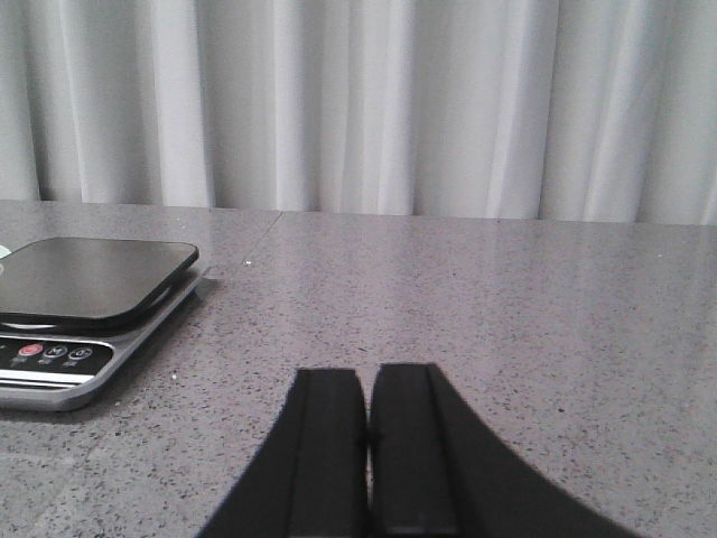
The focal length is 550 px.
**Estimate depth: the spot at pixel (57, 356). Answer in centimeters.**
31.6 cm

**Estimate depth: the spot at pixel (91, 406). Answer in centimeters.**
30.9 cm

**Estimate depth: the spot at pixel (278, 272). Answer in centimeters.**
51.3 cm

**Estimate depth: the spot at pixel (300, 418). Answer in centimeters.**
9.0 cm

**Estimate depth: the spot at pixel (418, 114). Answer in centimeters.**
69.9 cm

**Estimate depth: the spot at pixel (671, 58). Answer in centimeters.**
66.2 cm

